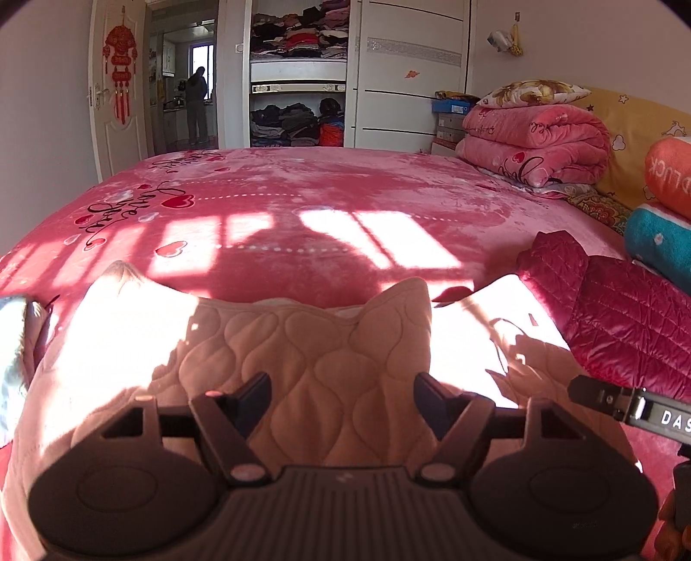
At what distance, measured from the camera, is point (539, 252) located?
331 millimetres

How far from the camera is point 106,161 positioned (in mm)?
1607

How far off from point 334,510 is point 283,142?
2.31 meters

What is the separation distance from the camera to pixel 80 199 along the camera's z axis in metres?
0.64

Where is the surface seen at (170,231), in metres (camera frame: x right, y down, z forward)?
(-0.281, -0.116, 0.459)

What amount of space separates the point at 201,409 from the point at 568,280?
0.39 meters

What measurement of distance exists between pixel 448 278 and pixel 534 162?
2.469 feet

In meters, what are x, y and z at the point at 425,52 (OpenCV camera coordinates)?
(0.555, -1.713, 1.655)

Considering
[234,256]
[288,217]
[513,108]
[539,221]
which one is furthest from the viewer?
[513,108]

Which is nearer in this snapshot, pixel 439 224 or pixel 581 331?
pixel 581 331

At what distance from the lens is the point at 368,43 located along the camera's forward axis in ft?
5.29

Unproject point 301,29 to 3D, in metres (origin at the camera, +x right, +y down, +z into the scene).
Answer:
(-0.292, -1.879, 1.606)

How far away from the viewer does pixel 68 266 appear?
14.31 inches

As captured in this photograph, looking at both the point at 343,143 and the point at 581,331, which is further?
the point at 343,143

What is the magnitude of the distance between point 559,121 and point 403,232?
811 mm

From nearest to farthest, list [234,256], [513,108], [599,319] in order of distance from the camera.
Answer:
[599,319], [234,256], [513,108]

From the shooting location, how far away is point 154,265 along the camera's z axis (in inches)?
14.65

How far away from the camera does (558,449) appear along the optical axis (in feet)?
0.19

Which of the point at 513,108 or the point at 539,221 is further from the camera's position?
the point at 513,108

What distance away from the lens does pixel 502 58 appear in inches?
52.91

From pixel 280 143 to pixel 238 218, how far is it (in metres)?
1.81

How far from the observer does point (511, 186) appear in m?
0.91

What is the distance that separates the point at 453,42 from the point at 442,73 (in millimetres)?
280
